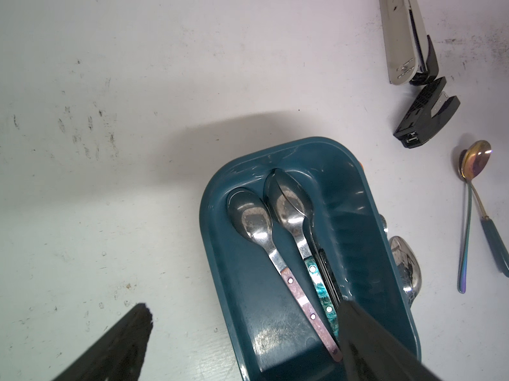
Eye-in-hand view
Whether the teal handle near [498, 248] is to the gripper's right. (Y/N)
Y
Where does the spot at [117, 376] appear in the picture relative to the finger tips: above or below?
The spot at [117, 376] appears below the finger tips in the picture.
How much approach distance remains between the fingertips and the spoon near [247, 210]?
136 mm from the fingertips.
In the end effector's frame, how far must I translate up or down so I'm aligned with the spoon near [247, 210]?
The gripper should go 35 mm down.
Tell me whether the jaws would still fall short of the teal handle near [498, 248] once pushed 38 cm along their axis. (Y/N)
N
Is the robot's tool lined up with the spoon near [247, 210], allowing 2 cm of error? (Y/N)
N
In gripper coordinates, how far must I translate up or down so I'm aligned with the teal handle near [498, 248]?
Move the gripper 130 mm down.
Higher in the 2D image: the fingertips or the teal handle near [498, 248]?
The teal handle near [498, 248] is higher in the 2D image.
